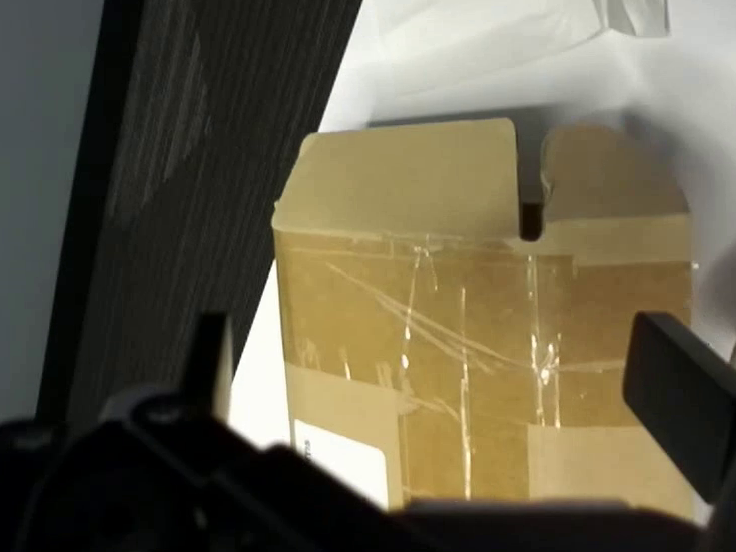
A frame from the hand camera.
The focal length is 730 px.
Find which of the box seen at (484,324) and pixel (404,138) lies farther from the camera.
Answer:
pixel (404,138)
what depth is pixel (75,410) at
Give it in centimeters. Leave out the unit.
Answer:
187.0
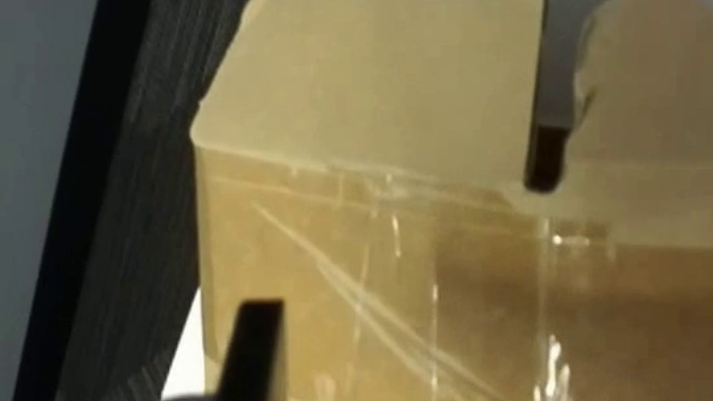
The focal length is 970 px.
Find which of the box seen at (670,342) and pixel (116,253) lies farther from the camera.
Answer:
pixel (116,253)
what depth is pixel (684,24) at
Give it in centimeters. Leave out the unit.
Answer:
15.5
